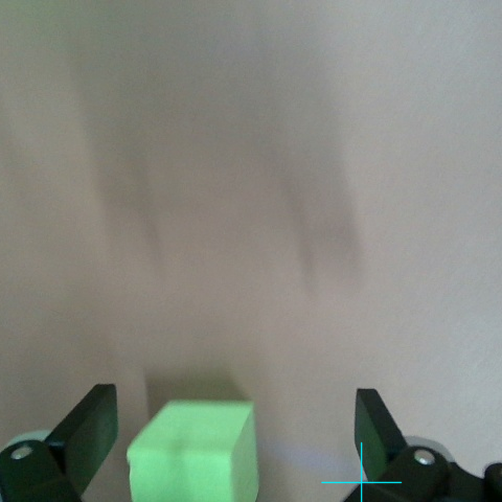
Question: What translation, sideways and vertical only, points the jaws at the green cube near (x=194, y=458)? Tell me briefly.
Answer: 0.025 m to the left and 0.047 m down.

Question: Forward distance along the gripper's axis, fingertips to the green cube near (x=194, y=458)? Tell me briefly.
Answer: 0.042 m.

